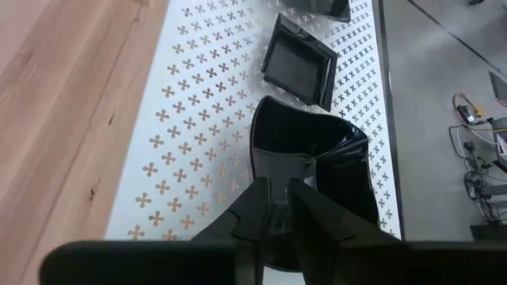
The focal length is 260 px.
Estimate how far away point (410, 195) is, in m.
1.86
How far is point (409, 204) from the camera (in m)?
1.82
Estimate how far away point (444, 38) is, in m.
3.05
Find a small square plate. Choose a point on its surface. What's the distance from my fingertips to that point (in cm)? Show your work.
Where the fingertips would meet: pixel (278, 188), depth ~ 10.9 cm
Small square plate: pixel (298, 68), depth ~ 20.6 cm
Forward = object depth - fingertip depth = 20.6 - 10.9 = 9.7 cm
Right of the fingertips ~ 2.5 cm
Down from the fingertips ~ -7.9 cm
Distance = sqrt(forward**2 + right**2 + down**2) = sqrt(9.7**2 + 2.5**2 + (-7.9)**2) = 12.8 cm
